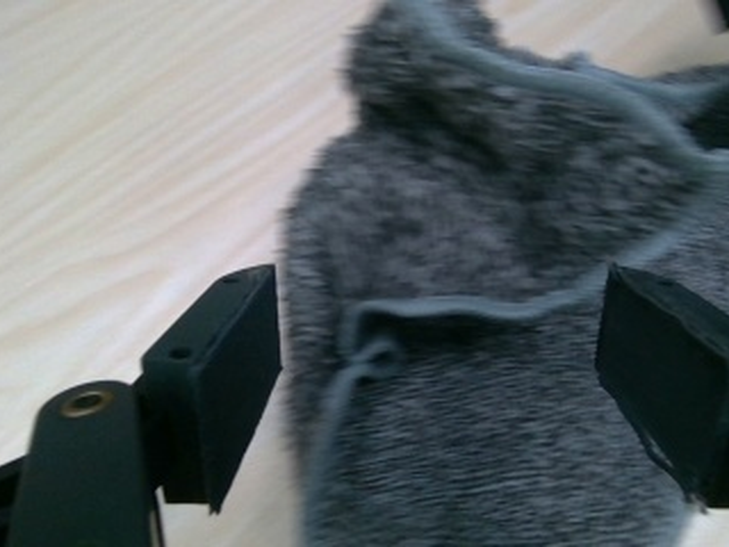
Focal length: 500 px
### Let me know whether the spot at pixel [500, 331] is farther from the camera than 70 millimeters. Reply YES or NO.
YES

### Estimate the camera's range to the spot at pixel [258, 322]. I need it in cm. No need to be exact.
9 centimeters

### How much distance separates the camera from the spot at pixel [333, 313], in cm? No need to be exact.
16 centimeters

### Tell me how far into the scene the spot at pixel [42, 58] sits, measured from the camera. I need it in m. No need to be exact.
0.25 meters

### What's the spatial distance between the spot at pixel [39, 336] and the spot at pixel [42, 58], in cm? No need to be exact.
15 centimeters

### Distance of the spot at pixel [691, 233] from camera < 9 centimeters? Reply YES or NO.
NO

